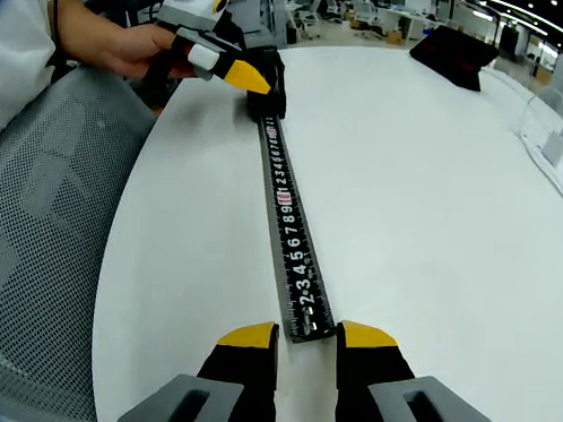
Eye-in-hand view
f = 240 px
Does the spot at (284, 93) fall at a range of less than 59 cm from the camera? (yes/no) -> Yes
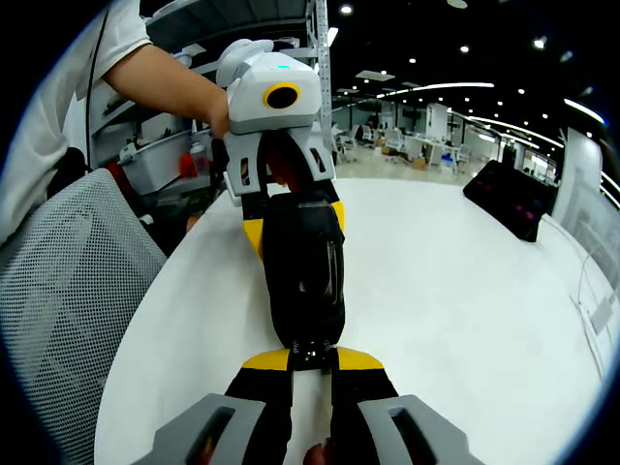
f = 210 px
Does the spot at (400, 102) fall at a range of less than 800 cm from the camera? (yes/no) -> Yes
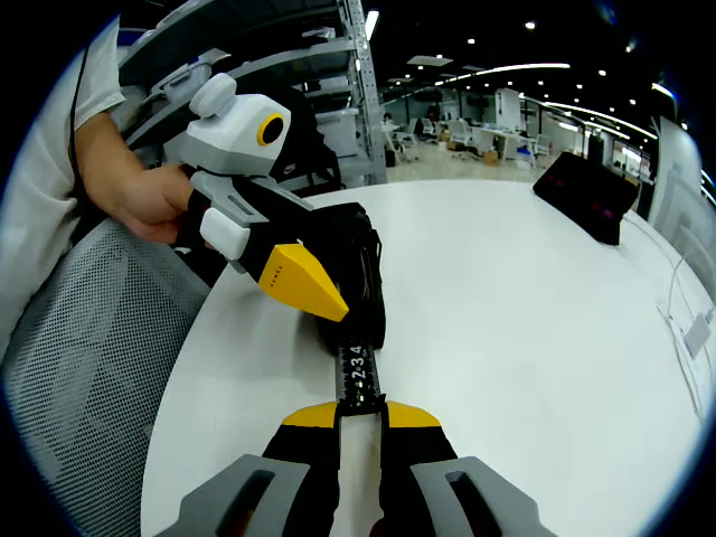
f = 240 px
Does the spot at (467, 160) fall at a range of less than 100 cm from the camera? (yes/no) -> No
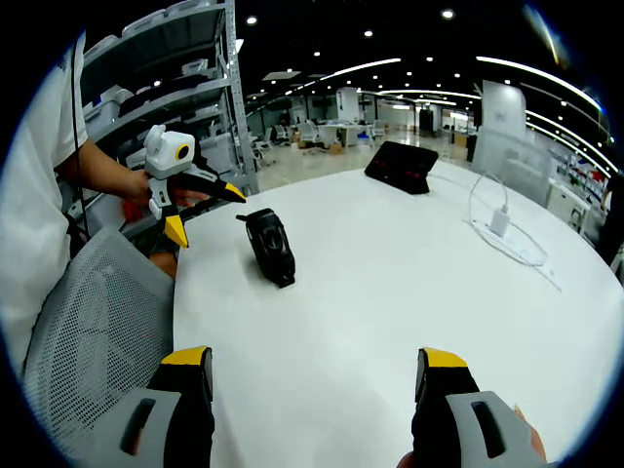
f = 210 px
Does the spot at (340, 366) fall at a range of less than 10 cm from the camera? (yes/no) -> No
